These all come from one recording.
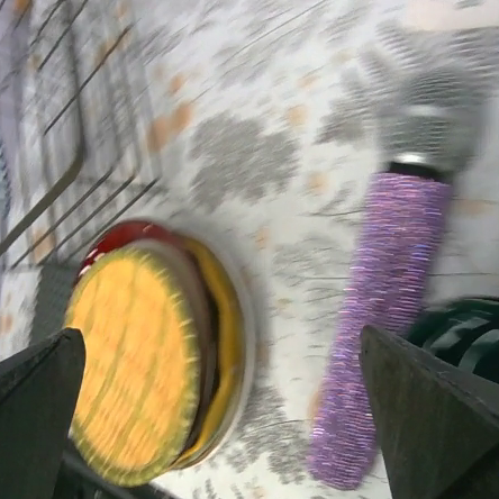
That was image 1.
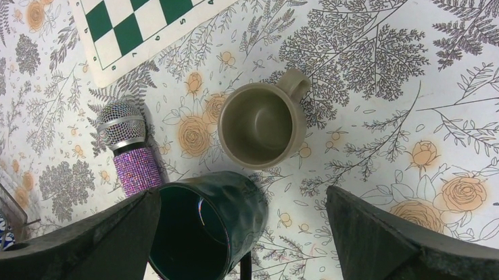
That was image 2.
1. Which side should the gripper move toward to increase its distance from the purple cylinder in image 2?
right
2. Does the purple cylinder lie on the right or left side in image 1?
right
